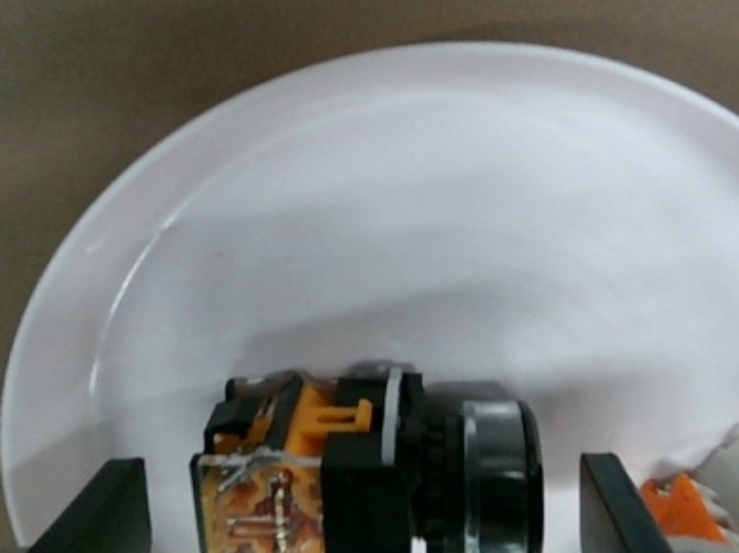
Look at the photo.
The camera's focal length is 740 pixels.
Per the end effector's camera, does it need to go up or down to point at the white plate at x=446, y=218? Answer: Up
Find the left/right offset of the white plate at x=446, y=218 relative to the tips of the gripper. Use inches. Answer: Right 0.7 inches
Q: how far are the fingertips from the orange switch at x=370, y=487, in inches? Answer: 1.1 inches
